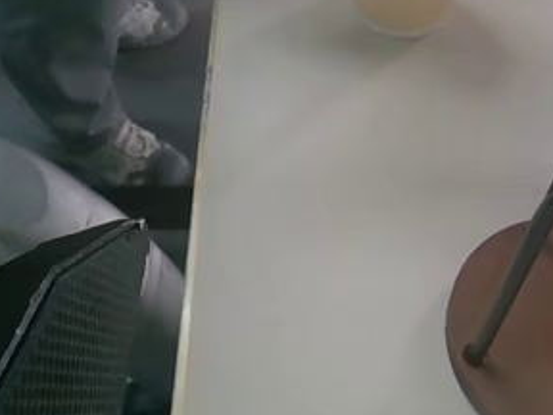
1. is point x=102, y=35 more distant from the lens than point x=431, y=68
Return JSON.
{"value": true}
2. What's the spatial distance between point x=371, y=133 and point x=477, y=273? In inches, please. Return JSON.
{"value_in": 3.6}
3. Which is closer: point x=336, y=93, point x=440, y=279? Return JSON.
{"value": "point x=440, y=279"}
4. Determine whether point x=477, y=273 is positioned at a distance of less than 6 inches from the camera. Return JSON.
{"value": false}
